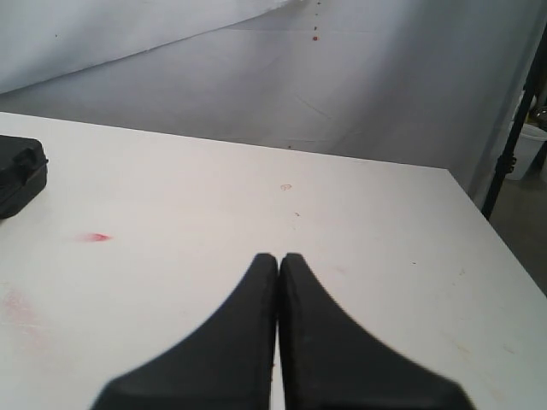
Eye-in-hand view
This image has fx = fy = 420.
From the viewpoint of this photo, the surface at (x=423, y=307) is 0.415 m away.
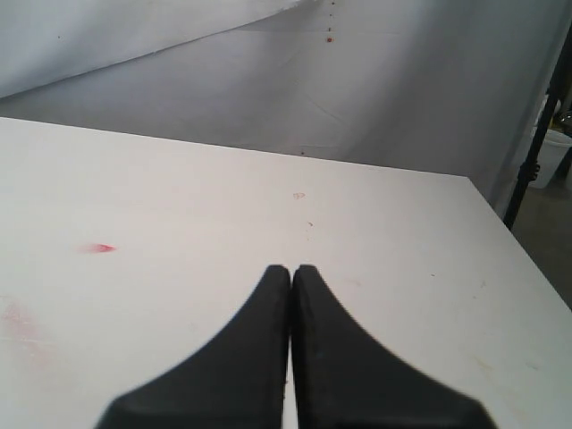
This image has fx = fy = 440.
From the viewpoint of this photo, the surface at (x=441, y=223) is 0.576 m away.
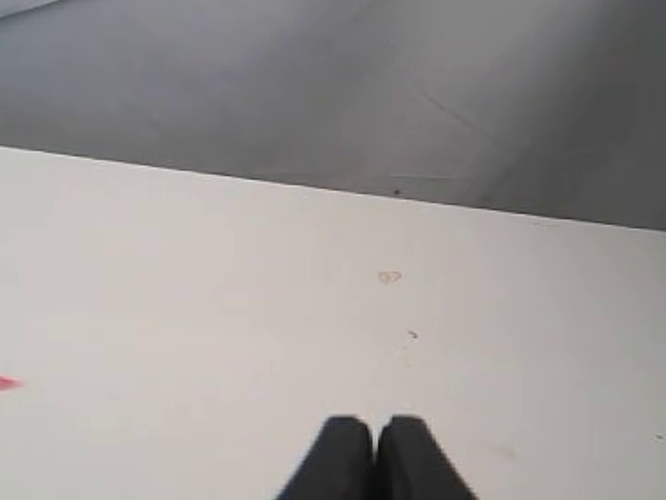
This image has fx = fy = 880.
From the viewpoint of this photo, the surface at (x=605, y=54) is 0.948 m away.
